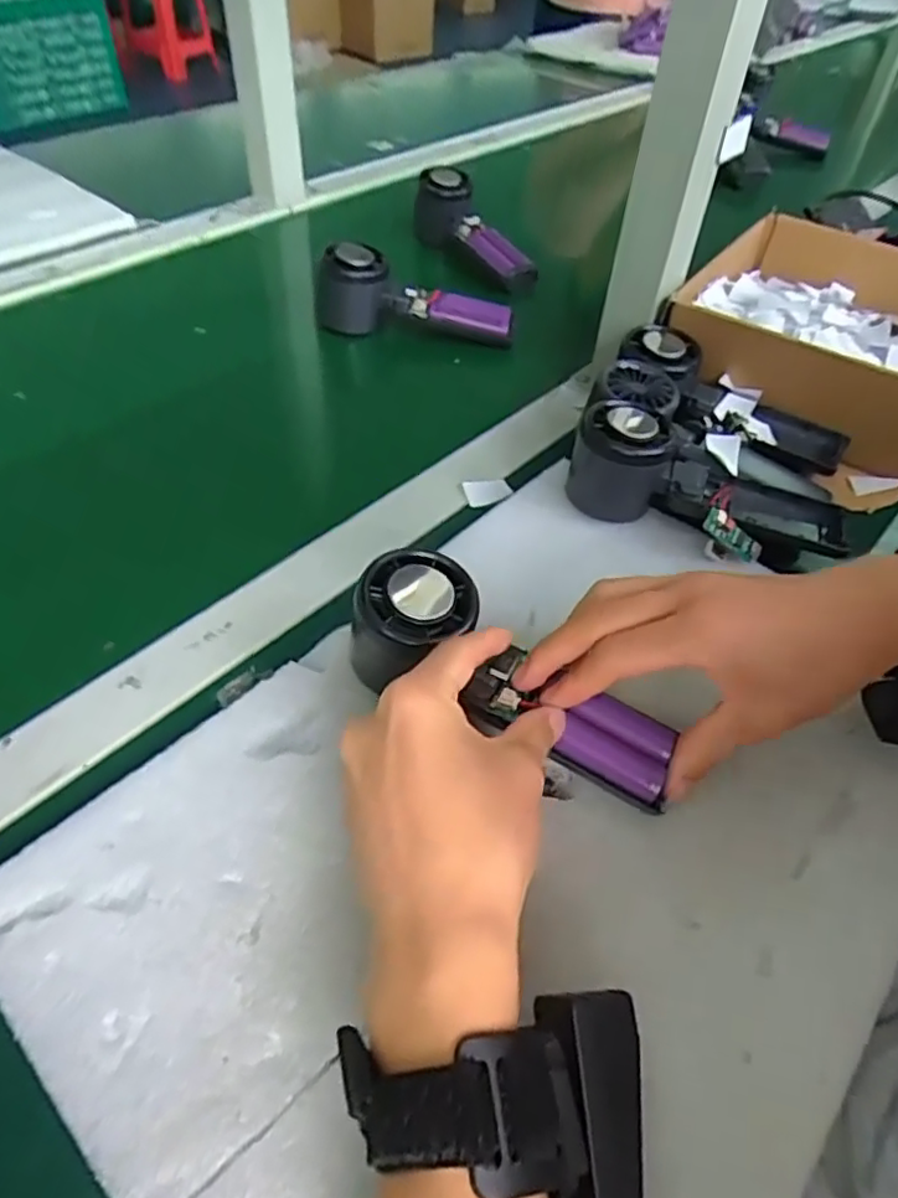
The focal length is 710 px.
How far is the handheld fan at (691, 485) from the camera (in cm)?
42.0
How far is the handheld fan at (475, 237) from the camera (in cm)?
67.5
